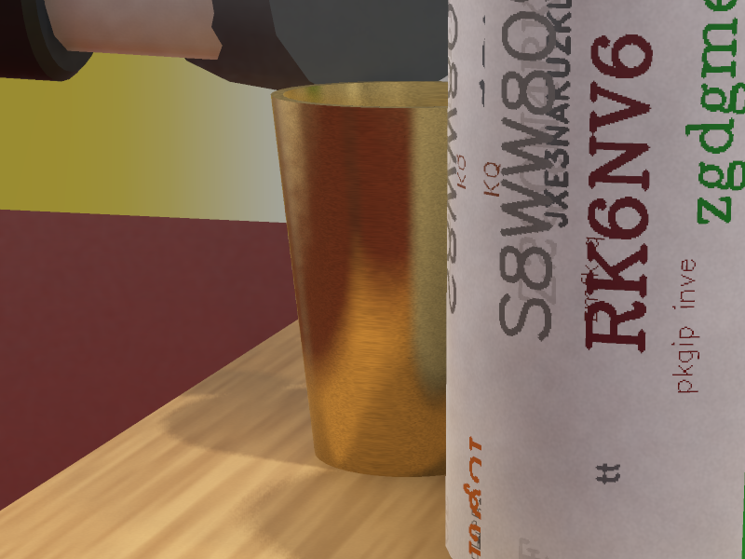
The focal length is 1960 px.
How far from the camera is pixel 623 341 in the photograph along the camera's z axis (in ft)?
1.198

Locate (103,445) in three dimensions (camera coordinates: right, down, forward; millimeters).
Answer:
(-70, 43, 510)

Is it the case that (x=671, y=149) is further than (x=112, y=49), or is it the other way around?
(x=112, y=49)

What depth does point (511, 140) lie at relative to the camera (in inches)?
14.55

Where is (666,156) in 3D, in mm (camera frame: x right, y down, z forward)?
(53, -22, 357)

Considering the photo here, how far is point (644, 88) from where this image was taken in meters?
0.355

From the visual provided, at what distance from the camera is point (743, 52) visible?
1.165 ft

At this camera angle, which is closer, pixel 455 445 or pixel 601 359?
pixel 601 359

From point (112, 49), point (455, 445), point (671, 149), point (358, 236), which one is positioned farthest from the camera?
point (112, 49)

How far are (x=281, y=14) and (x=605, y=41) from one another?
16.5cm

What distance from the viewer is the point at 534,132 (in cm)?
36.6

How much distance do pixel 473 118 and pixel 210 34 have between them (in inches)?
6.95

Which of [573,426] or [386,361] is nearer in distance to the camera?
[573,426]

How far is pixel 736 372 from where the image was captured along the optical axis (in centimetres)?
36.7

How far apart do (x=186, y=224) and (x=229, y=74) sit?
487.6 cm

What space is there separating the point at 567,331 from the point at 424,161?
100 mm

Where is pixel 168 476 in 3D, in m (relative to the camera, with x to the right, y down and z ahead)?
(-0.050, 0.048, 0.483)

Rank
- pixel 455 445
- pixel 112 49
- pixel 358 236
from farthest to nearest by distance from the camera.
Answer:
pixel 112 49 > pixel 358 236 > pixel 455 445

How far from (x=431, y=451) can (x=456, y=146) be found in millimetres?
116

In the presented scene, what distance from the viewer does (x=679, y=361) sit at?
0.364 m

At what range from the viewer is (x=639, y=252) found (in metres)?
0.361

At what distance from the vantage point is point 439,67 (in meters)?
0.532
